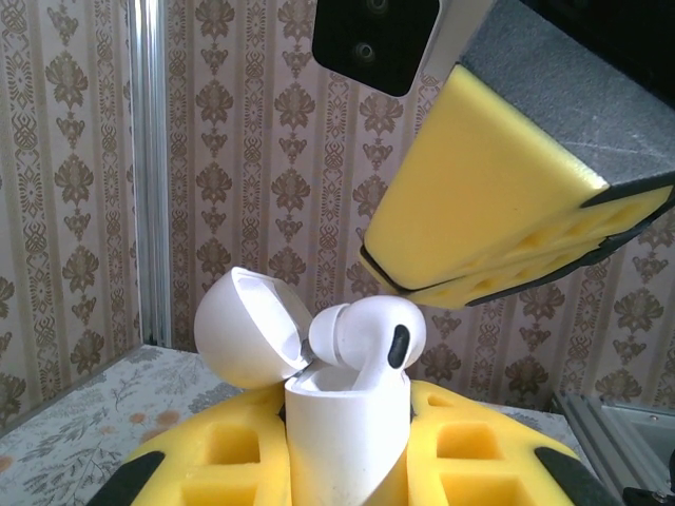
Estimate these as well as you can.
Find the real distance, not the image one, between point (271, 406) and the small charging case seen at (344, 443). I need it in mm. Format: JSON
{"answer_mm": 20}
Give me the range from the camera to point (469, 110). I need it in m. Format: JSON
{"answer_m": 0.071}
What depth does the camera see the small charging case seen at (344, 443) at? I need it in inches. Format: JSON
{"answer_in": 2.3}
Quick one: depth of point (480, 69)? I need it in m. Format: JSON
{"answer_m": 0.075}
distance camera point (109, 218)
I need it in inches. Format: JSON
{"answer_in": 26.3}
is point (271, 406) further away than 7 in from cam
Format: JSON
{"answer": false}
